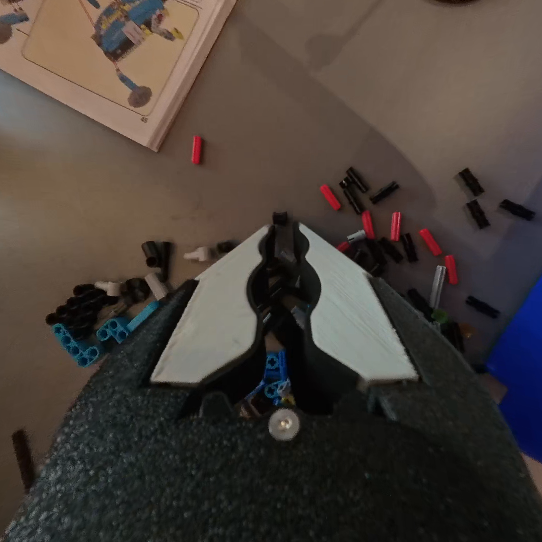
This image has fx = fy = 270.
Question: For this image, is the point at [451, 75] less than 6.5 centimetres away from the camera? Format: JSON
Answer: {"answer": false}

Question: For this image, is the point at [87, 35] less than 8 centimetres away from the camera? Format: JSON
Answer: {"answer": false}

Question: For this image, is the point at [472, 82] less than 7 centimetres away from the camera? Format: JSON
Answer: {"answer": false}

Question: For this image, is the point at [372, 193] less than 6.1 centimetres away from the camera? Format: JSON
Answer: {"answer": false}

Question: For this image, is the point at [169, 282] less than 36 centimetres away from the camera? Format: JSON
Answer: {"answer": true}

Question: For this image, is the point at [321, 331] less than 14 centimetres away from the camera? Format: JSON
Answer: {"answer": true}

Question: What's the distance to the point at [500, 60] from the camera position (centimeters)? Format: JSON
Answer: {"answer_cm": 13.2}

Question: distance from the point at [500, 60] to the point at [169, 282] (centimeters)? Format: JSON
Answer: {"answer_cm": 22.7}

